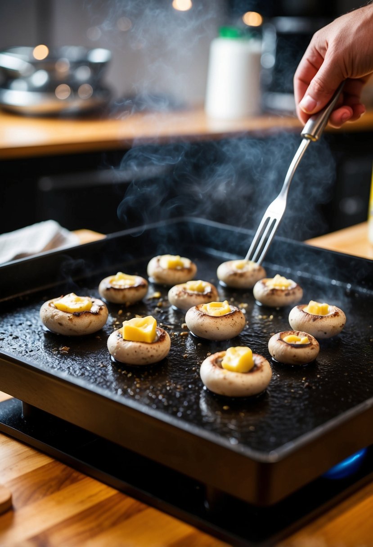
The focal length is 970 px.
Quick one: the mushroom with butter pat at [235, 372] or the metal fork, which is farther out from the camera?
Answer: metal fork
Quick one: the white plastic container or the yellow butter cube at [73, 303], which is farther out from the camera?
Answer: white plastic container
How much does the mushroom with butter pat at [235, 372] measure along its longest side? In inches, please.
Answer: 2.1
